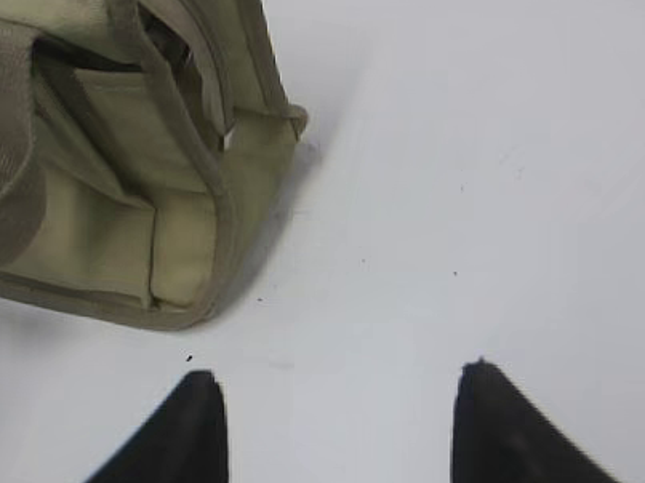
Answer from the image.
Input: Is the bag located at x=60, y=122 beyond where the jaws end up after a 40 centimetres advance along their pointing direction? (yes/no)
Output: no
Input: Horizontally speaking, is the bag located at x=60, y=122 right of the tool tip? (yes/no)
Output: no
